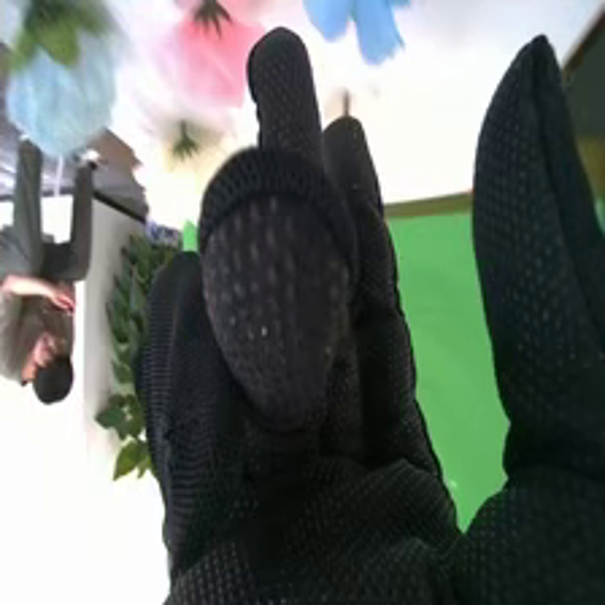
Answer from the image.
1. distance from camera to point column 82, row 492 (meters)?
2.56 meters.
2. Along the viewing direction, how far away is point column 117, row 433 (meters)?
2.81 meters.
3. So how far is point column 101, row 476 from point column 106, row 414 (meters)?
0.31 meters.
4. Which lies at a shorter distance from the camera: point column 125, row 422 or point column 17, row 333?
Point column 17, row 333.
